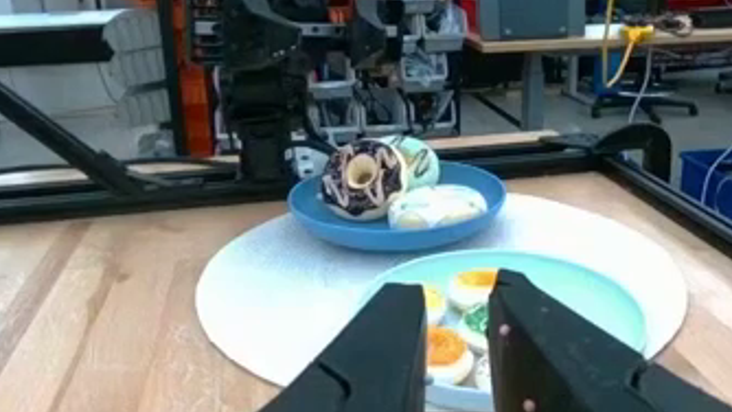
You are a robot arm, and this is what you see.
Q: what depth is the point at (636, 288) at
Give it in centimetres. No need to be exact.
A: 51 cm.
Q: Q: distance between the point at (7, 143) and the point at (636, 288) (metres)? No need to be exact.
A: 3.76 m.
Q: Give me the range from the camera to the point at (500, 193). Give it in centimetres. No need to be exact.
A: 63 cm.
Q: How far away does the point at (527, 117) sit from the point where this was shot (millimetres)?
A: 2608 mm.
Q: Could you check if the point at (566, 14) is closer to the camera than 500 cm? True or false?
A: True.
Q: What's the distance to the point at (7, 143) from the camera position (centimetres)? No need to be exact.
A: 366 cm.
